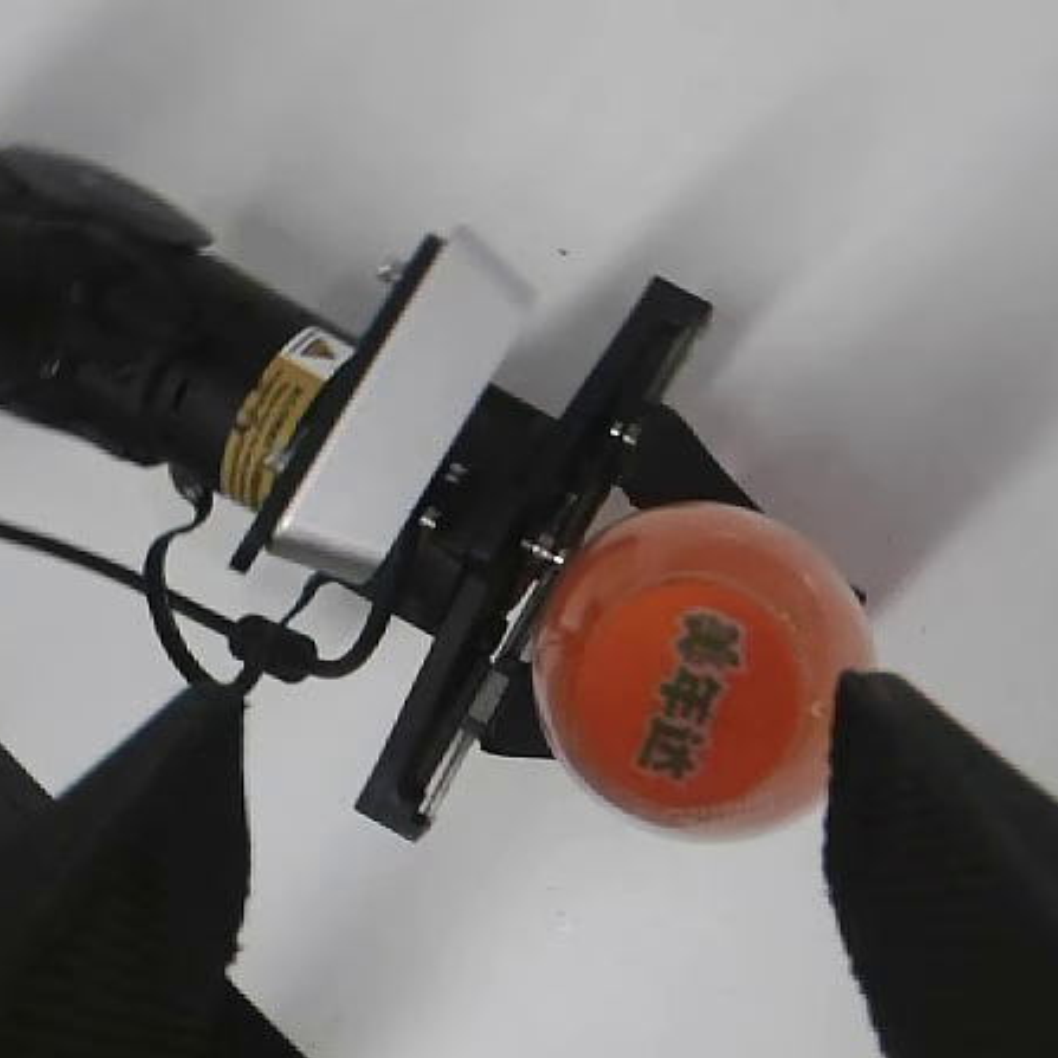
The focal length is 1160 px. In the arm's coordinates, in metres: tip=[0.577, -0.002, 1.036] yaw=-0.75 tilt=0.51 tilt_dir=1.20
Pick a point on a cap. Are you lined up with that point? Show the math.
Cap: pixel (701, 668)
Where the gripper would land: (582, 731)
Error right in the picture ≈ 0.016 m
Error up in the picture ≈ 0.008 m
Picture right, in the arm's axes = (cos(yaw), sin(yaw)) = (cos(-0.75), sin(-0.75)) = (0.732, -0.682)
Picture up, in the arm's axes = (-sin(yaw), cos(yaw)) = (0.682, 0.732)
Move = error right × picture right + error up × picture up = 0.016 × (0.732, -0.682) + 0.008 × (0.682, 0.732) = (0.017, -0.005) m
New position = tip + move = (0.577, -0.002) + (0.017, -0.005) = (0.594, -0.007) m
Length of the move = √(0.017² + (-0.005)²) = 0.018 m
Lined up (within 0.02 m)? 0.018 < 0.02, so yes
